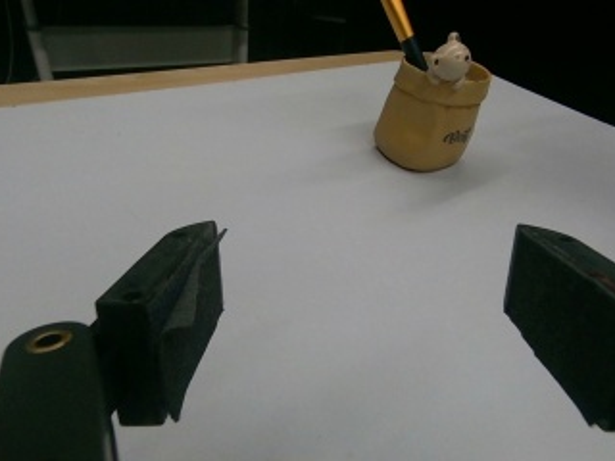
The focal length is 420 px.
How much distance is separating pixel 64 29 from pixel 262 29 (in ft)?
2.397

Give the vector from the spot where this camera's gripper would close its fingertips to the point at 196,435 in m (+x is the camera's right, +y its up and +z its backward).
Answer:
(-0.057, -0.072, -0.050)

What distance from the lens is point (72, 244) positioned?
0.235m

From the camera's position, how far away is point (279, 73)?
0.538 meters

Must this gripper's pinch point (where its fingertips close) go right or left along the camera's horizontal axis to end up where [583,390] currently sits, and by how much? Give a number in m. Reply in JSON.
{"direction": "right", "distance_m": 0.037}

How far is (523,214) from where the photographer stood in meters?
0.322

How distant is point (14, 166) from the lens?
11.15 inches

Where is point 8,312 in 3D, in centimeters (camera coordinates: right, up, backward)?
(-13.8, -3.8, -19.6)

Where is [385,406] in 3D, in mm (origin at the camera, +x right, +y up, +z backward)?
(34, -78, -182)

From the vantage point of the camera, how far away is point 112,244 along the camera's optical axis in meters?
0.239

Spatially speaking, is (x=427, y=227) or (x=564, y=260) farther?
(x=427, y=227)

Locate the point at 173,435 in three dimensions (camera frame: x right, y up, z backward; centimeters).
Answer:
(-5.2, -7.9, -16.2)

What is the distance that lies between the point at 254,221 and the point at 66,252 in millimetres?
107

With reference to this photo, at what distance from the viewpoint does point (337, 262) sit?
0.251 meters

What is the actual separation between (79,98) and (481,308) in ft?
1.215

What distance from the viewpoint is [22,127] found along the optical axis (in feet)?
1.059

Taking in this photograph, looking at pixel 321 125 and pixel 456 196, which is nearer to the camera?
pixel 456 196

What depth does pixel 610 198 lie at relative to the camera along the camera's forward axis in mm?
362

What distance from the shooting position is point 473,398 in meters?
0.190

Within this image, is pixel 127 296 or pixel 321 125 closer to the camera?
pixel 127 296

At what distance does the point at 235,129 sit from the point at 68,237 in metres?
0.174

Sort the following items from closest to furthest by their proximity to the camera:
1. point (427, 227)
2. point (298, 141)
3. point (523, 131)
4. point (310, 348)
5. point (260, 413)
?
point (260, 413)
point (310, 348)
point (427, 227)
point (298, 141)
point (523, 131)

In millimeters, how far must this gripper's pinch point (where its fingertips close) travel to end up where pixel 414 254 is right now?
164

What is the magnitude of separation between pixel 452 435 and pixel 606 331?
12.9 cm

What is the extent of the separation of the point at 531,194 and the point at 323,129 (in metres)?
0.192

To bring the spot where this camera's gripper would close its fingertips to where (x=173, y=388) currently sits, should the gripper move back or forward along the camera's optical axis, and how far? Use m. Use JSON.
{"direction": "back", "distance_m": 0.040}

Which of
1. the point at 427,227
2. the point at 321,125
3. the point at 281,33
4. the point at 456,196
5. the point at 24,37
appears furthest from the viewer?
the point at 281,33
